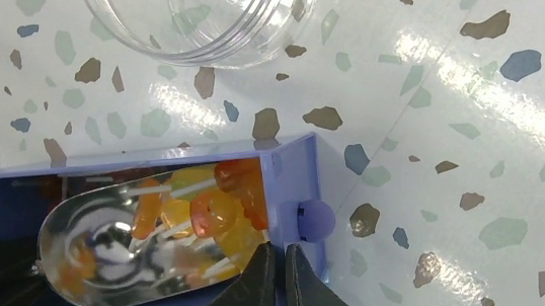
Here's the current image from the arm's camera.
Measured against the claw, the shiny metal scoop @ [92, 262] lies left.
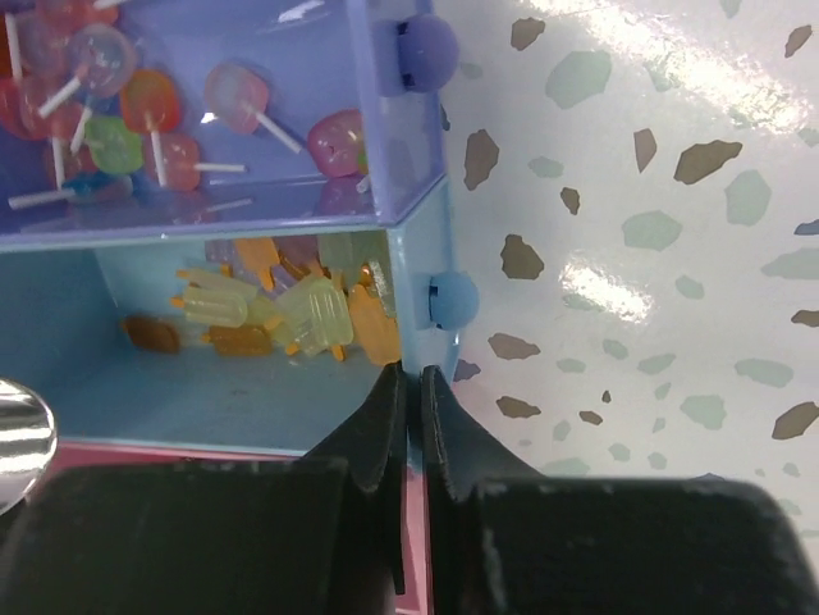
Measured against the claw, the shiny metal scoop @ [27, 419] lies left.
